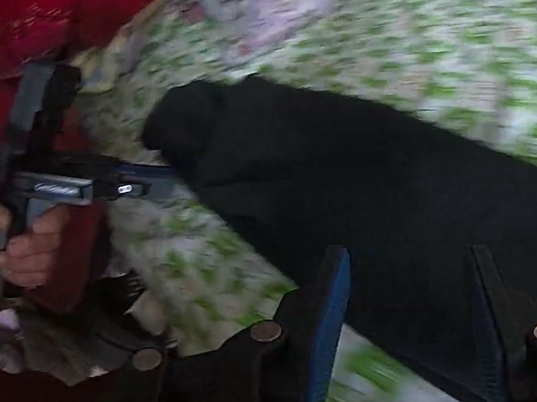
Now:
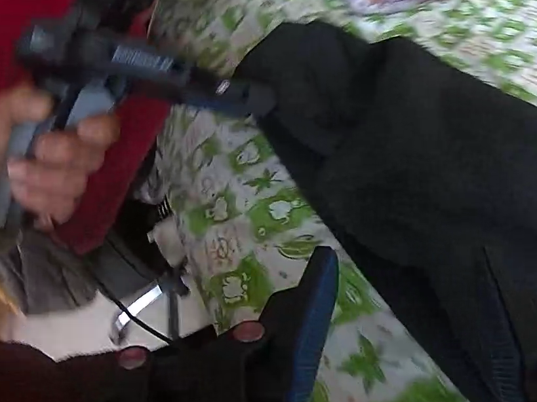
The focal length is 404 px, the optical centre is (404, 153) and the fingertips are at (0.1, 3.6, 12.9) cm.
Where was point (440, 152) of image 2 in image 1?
[291, 159]
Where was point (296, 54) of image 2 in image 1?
[178, 112]
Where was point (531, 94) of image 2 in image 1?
[348, 86]
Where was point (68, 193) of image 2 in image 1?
[41, 268]
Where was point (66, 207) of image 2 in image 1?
[43, 277]
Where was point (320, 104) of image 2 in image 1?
[199, 146]
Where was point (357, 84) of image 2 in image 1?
[221, 119]
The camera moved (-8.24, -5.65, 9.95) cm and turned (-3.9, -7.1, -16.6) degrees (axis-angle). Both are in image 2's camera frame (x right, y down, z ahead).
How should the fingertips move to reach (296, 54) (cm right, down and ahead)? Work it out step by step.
Match in image 1: (178, 112)
Lens distortion: too large to triangulate
Estimated depth ≈ 31.1 cm
Right of the camera ≈ -8.7 cm
Down from the camera ≈ -8.0 cm
Offset = (right, down, depth) - fingertips = (-8.7, -8.0, 31.1) - (0.1, 3.6, 12.9) = (-8.8, -11.6, 18.2) cm
Between the fingers? no
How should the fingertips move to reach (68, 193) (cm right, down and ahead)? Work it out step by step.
Match in image 1: (41, 268)
Lens distortion: too large to triangulate
Estimated depth ≈ 19.7 cm
Right of the camera ≈ -22.2 cm
Down from the camera ≈ 2.7 cm
Offset = (right, down, depth) - fingertips = (-22.2, 2.7, 19.7) - (0.1, 3.6, 12.9) = (-22.3, -0.9, 6.8) cm
Between the fingers? no
